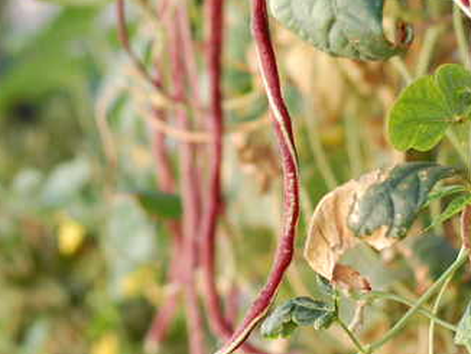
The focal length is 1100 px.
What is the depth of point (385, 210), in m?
0.53
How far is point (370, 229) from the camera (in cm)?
52.5
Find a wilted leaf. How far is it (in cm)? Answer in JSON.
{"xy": [369, 213], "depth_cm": 52.9}
